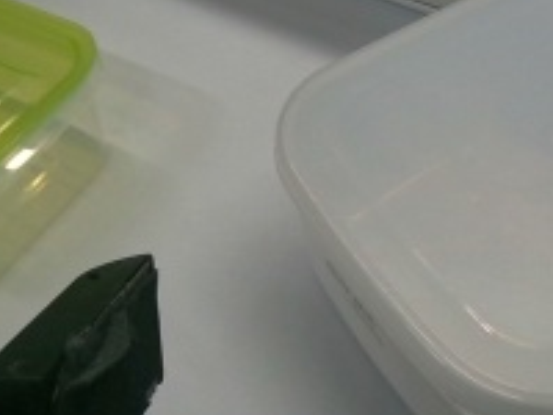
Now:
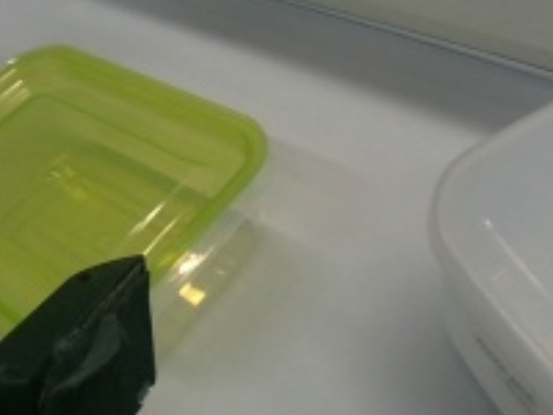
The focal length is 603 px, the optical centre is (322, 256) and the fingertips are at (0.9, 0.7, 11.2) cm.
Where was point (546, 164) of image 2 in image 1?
[396, 91]
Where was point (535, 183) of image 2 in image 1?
[384, 111]
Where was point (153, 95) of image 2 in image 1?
out of view
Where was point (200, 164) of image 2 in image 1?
[27, 74]
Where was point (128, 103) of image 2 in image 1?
out of view
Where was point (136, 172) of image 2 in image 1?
out of view
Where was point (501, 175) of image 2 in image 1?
[349, 101]
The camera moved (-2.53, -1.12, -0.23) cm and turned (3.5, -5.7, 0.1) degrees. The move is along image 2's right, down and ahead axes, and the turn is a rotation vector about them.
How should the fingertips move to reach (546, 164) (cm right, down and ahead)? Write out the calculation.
In image 1: (396, 91)
Lens distortion: small
With the camera's turn undone = (396, 91) rotated by (-3.5, 5.7, -0.1) degrees = (456, 127)
Disparity in x = 456 - 546 = -90 px
Pixels from centre = 456 - 322 = 134 px
Depth = (focal length * move right - pixels from centre * move ahead) / disparity = (603 * (-2.53) - 134 * (-0.23)) / (-90) = (-1525.59 - (-30.82)) / (-90) = -1494.77 / (-90) = 16.6 cm
Right of the camera = (x - centre x) * depth / focal length = (546 - 322) * 16.6 / 603 = 6.2 cm
Down from the camera = (y - centre y) * depth / focal length = (164 - 256) * 16.6 / 603 = -2.5 cm
From the fingertips = (right, down, depth) - fingertips = (6.2, -2.5, 16.6) - (0.9, 0.7, 11.2) = (5.3, -3.2, 5.4) cm
Would closing now pinch that exact spot? no
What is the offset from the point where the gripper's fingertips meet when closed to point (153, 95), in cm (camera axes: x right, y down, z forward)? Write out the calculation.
In image 1: out of view, so can't triangulate
Depth by eye ~ 23.8 cm
Right of the camera = (x - centre x) * depth / focal length = (153 - 322) * 23.8 / 603 = -6.7 cm
Down from the camera = (y - centre y) * depth / focal length = (95 - 256) * 23.8 / 603 = -6.4 cm
From the fingertips = (right, down, depth) - fingertips = (-6.7, -6.4, 23.8) - (0.9, 0.7, 11.2) = (-7.6, -7.1, 12.6) cm
Would closing now pinch that exact spot? no
